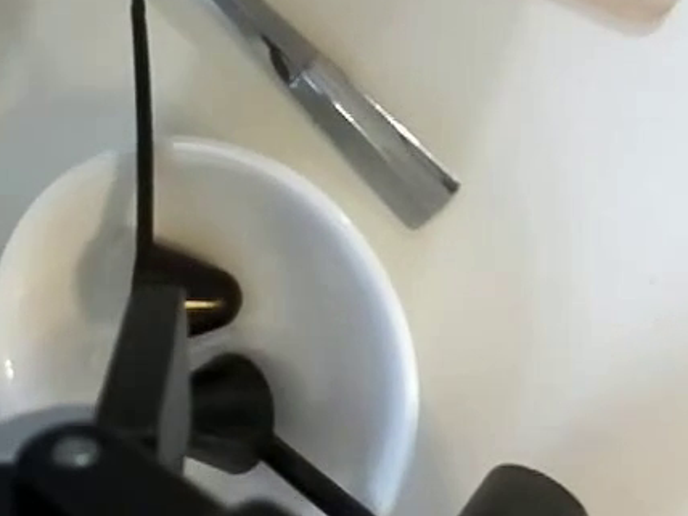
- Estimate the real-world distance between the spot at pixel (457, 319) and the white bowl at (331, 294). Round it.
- 4 centimeters
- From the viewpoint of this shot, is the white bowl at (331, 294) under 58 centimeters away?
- yes
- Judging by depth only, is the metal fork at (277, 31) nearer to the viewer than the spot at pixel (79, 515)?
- no
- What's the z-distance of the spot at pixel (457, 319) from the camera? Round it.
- 33 centimeters
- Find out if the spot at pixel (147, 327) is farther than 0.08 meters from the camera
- yes
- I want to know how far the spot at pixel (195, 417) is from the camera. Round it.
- 33 centimeters
